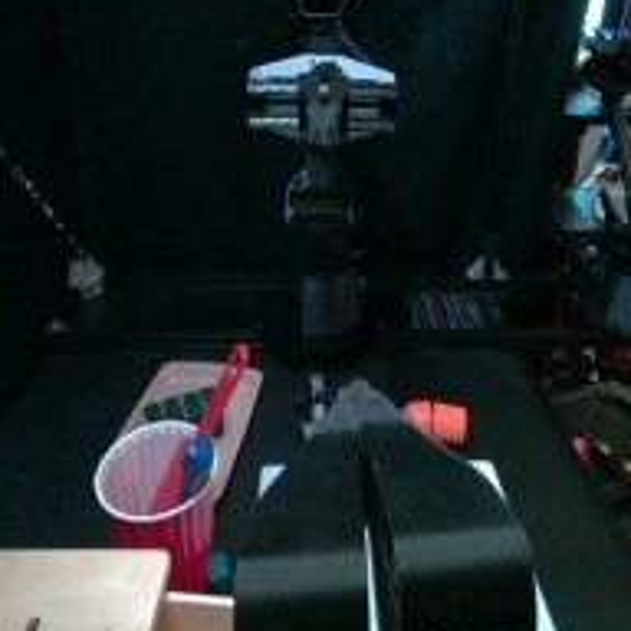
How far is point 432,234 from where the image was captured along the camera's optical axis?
40.85 inches

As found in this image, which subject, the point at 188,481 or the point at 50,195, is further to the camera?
the point at 50,195

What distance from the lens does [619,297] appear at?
87.7 centimetres

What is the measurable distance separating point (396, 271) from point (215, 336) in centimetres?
40.7

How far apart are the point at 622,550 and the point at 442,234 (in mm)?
627

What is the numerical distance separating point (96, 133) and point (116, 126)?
40mm

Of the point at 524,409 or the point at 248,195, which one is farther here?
the point at 248,195

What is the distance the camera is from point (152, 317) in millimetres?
939

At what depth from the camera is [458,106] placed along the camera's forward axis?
0.949m

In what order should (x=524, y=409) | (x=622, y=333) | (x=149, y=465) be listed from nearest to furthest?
(x=149, y=465) → (x=524, y=409) → (x=622, y=333)

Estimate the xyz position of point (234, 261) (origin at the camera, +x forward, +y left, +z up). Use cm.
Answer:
(106.7, 16.6, 8.4)

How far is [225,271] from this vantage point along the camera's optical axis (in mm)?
1075

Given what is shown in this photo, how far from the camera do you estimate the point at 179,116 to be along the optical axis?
97.8 centimetres

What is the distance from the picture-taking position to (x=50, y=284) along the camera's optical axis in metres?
0.929

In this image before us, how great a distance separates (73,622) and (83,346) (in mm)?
610

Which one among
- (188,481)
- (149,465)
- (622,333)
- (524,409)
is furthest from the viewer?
(622,333)

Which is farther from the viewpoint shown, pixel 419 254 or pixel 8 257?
pixel 419 254

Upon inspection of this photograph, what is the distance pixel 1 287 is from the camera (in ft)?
2.587

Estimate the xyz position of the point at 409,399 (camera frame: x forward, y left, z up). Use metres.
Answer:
(0.718, -0.134, -0.090)

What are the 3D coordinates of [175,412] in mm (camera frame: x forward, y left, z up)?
(643, 174, -91)

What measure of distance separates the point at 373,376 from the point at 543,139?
50.9 cm

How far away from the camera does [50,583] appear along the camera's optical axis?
328mm

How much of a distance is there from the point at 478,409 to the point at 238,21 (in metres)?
0.653
